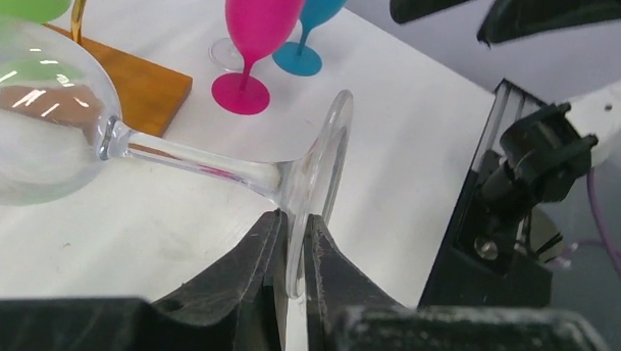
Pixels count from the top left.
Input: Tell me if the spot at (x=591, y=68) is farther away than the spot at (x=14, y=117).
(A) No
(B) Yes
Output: (B) Yes
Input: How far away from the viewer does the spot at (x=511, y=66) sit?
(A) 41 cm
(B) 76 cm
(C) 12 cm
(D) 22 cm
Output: (B) 76 cm
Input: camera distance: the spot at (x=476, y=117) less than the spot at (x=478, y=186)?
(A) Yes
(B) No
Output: (B) No
